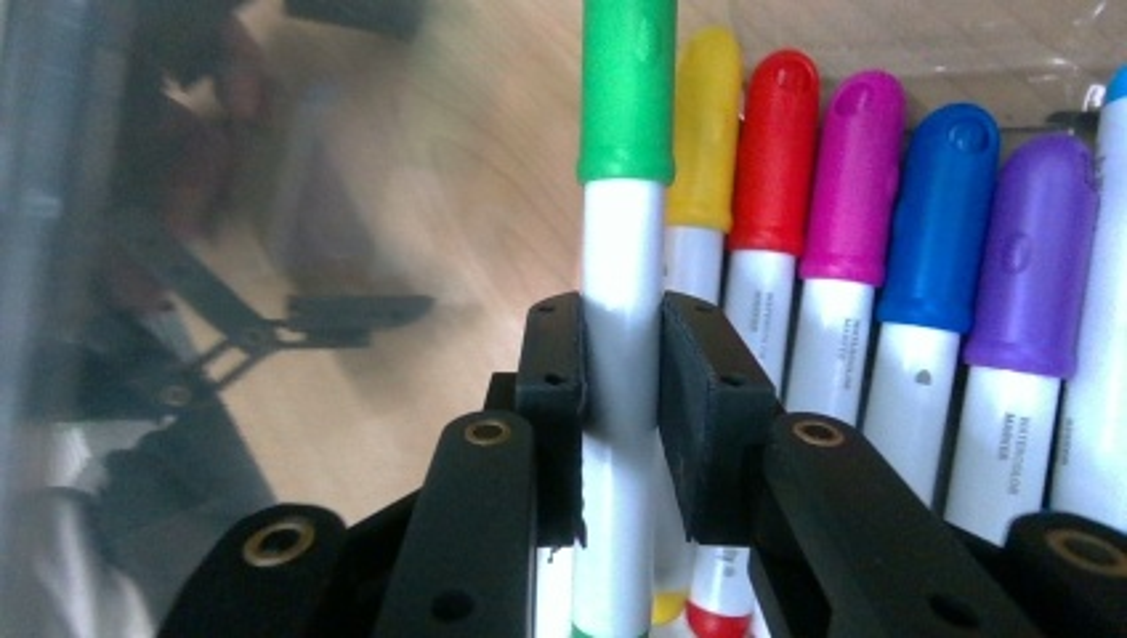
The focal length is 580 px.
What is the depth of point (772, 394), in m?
0.073
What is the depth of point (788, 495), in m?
0.065
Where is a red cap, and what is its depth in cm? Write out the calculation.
Location: (780, 107)
Edges: (767, 249), (786, 50)
Span in pixels = sqrt((786 - 767)^2 + (249 - 50)^2) = 200 px
True span: about 4.5 cm
Distance from the camera = focal length * true span / span in pixels = 580 * 4.5 / 200 = 13.1 cm
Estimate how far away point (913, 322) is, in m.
0.117
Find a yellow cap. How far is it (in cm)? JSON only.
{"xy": [711, 67], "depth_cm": 12.9}
